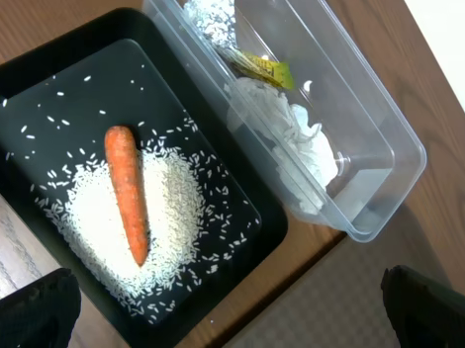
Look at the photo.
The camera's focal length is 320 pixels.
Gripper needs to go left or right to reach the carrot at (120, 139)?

left

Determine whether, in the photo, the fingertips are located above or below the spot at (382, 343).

above

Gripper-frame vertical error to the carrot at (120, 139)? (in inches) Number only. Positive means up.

-1.2

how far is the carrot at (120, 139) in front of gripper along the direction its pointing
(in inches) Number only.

7.9

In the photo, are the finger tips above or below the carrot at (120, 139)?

below

